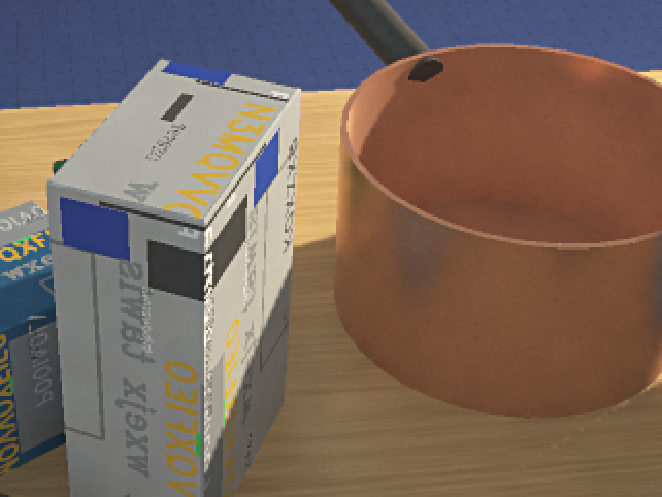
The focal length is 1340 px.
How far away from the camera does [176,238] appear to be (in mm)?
438

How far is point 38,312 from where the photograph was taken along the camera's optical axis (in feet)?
1.703

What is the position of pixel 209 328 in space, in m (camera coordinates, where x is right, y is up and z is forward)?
(-0.042, -0.028, 0.462)

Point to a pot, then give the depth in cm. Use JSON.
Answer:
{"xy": [512, 178], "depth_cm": 71.9}

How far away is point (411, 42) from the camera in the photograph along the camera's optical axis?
672 millimetres

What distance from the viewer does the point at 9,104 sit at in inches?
93.05

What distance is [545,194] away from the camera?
719 mm

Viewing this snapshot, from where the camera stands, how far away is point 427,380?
60.2 cm

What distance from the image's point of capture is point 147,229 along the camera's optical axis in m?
0.440

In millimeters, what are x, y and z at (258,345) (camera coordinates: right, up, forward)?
(-29, -38, 532)

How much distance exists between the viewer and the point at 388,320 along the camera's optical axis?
0.600m
